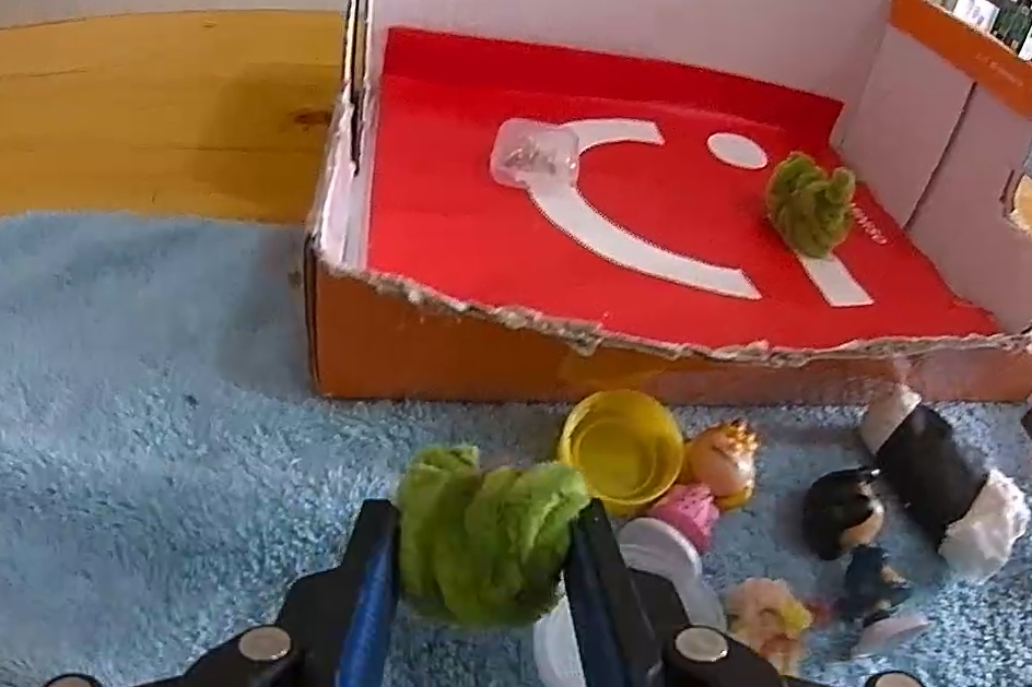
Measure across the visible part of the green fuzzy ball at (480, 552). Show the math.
Actual size ≈ 2.7 cm
Opposite edges: (467, 625), (497, 468)
Size in pixels = √((497 − 467)² + (625 − 468)²) = 160 px
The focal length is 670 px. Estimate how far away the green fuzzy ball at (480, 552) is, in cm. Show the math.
Distance = focal length × actual size ÷ size in pixels = 670 × 2.7 ÷ 160 = 11.3 cm
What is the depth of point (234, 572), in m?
0.135
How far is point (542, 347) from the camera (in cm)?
14.8
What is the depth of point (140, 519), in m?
0.138
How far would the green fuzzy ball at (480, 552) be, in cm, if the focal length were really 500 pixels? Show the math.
Distance = focal length × actual size ÷ size in pixels = 500 × 2.7 ÷ 160 = 8.4 cm
